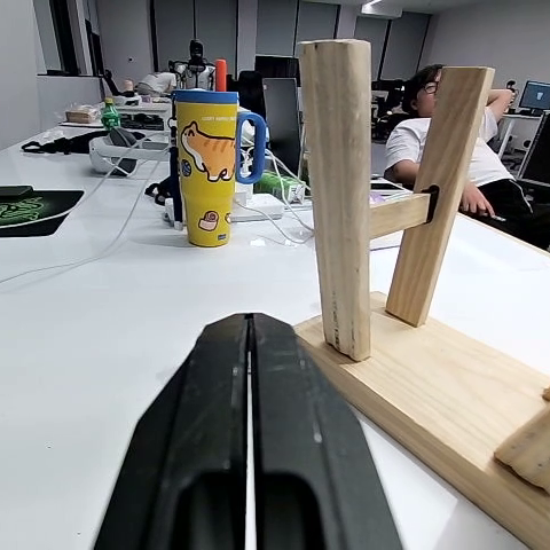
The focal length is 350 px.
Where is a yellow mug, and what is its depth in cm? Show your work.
Position in the image: (210, 123)
Edges: (218, 92), (227, 242)
Size in the image = √((227 - 218)² + (242 - 92)²) = 150 px
True size ≈ 20.1 cm
Distance from the camera = focal length · true size / size in the image = 350 · 20.1 / 150 = 46.9 cm
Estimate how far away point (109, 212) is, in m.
0.652
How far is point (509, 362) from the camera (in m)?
0.276
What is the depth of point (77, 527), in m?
0.187
